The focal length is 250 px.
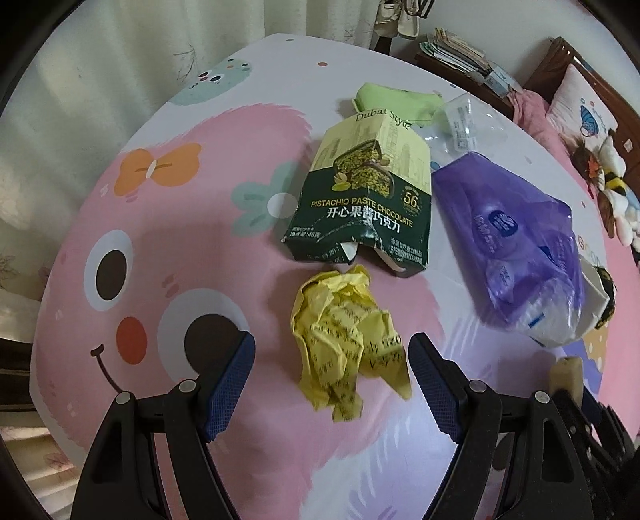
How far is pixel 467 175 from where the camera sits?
0.511ft

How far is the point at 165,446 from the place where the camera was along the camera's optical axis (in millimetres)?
107

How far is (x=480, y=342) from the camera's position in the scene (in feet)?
0.465

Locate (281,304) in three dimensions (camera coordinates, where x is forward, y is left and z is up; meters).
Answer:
(0.145, 0.027, -0.022)

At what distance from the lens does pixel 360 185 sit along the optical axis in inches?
5.06

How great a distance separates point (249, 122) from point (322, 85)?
9.8 cm

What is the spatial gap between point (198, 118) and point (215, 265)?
172 millimetres

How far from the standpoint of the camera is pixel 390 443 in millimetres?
120

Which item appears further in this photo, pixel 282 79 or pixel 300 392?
pixel 282 79

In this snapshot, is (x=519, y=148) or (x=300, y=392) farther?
(x=519, y=148)

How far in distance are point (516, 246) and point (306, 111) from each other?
213mm

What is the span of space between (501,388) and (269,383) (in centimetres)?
16.6

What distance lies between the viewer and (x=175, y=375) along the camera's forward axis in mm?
126

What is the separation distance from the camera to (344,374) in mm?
101

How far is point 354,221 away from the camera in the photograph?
12.4 cm

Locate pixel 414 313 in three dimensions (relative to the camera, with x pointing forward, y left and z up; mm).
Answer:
(146, -56, -29)

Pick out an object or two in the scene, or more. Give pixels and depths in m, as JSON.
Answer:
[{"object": "green chocolate box", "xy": [364, 200], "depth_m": 0.125}, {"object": "crumpled yellow wrapper", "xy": [346, 339], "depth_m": 0.104}]

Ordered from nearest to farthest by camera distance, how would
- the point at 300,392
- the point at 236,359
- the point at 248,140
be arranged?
the point at 236,359, the point at 300,392, the point at 248,140
